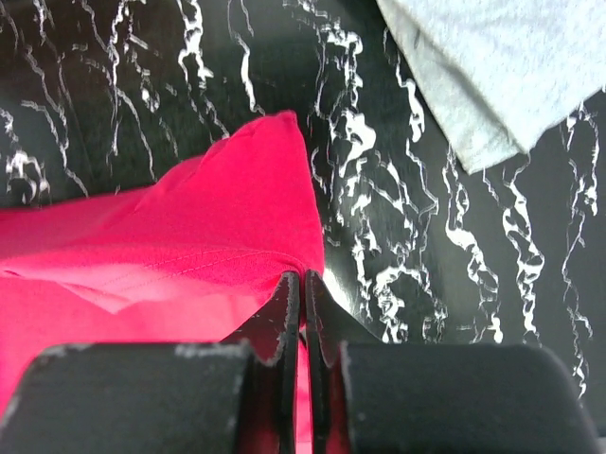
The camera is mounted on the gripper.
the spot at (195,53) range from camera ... 32.4 cm.
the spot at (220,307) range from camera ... 34.9 cm.
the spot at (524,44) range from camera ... 28.1 cm.
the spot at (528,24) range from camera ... 27.9 cm.
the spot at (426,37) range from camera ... 28.1 cm.
